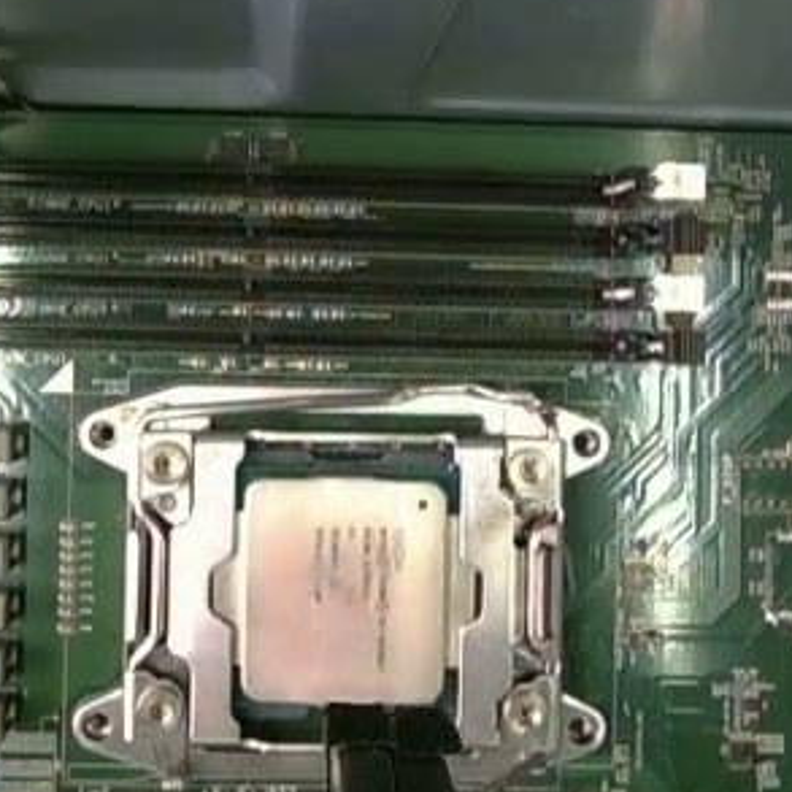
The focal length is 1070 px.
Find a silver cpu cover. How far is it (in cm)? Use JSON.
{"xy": [341, 541], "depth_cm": 20.0}
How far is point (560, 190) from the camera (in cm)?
21.0
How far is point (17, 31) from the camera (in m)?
0.177
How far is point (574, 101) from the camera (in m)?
0.202
